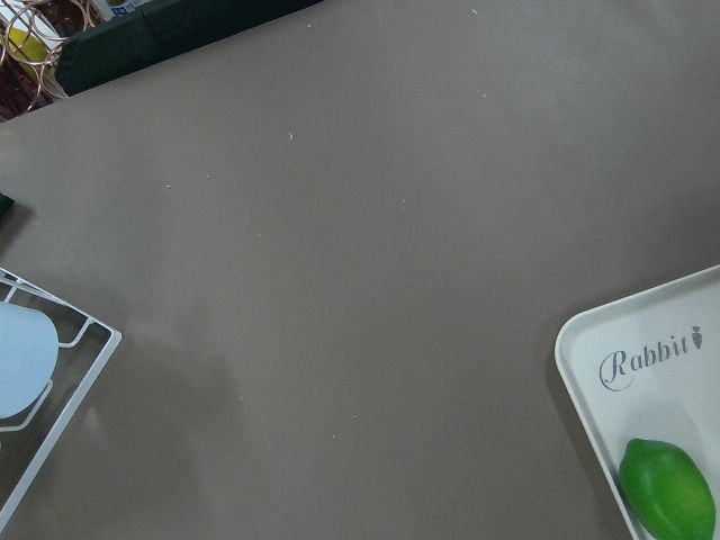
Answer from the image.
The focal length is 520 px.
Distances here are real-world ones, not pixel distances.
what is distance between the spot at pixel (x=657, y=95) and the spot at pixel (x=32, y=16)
649 mm.

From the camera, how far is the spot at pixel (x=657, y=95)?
463 mm.

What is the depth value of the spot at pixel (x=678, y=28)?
481 mm.

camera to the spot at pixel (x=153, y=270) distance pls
451 mm.

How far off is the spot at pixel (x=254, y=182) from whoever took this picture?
468 mm.

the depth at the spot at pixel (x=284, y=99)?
491 mm.

